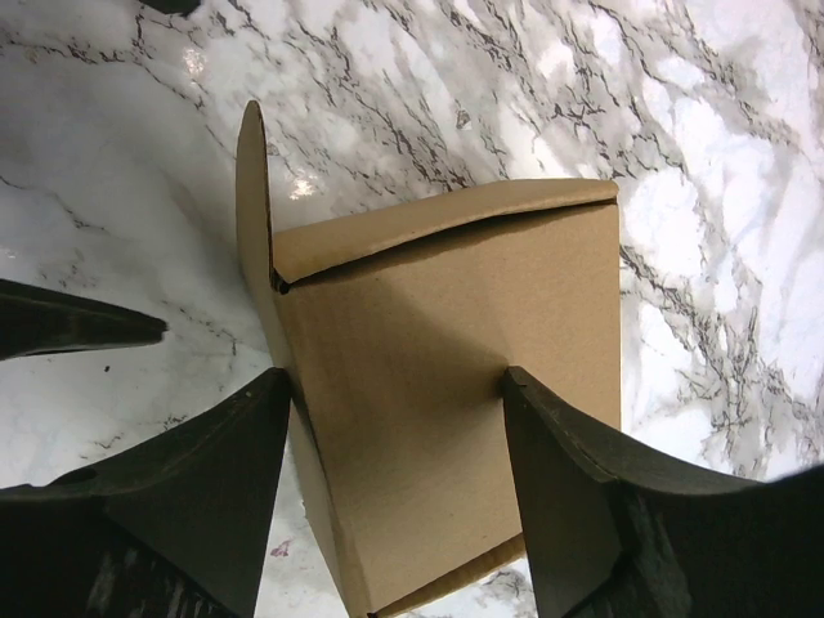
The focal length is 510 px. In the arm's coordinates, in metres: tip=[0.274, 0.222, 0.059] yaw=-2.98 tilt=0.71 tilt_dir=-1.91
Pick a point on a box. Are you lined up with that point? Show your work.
Box: at (399, 309)
Where the gripper would land if lowered vertically: (394, 378)
Offset right in the image ≈ -0.004 m
Offset up in the image ≈ 0.025 m
Image right, in the arm's axes = (cos(yaw), sin(yaw)) = (cos(-2.98), sin(-2.98)) = (-0.987, -0.161)
Image up, in the arm's axes = (-sin(yaw), cos(yaw)) = (0.161, -0.987)
Move = offset right * image right + offset up * image up = -0.004 * (-0.987, -0.161) + 0.025 * (0.161, -0.987) = (0.008, -0.024) m
Goal = tip + move = (0.274, 0.222) + (0.008, -0.024) = (0.282, 0.198) m
Distance to move = sqrt(0.008^2 + (-0.024)^2) = 0.025 m
Lined up (within 0.02 m)? 0.025 >= 0.02, so no
